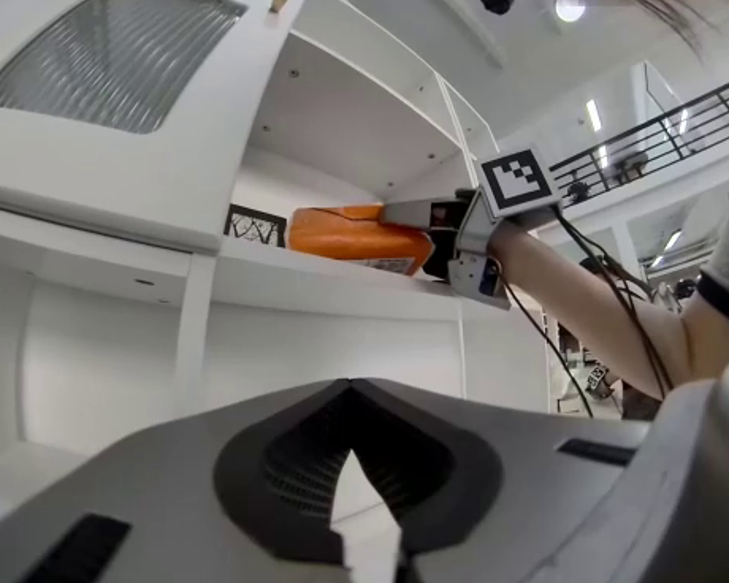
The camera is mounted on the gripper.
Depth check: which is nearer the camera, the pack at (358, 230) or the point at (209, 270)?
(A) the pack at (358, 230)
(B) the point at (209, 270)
(B)
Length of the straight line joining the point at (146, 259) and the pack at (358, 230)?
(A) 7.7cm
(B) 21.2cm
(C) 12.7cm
(B)
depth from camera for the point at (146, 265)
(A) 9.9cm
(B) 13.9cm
(A)
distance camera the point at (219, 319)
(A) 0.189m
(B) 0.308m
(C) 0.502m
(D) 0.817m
(B)
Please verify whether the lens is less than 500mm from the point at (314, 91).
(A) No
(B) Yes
(B)
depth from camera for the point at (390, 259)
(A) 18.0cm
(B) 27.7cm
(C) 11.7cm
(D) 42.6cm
(B)
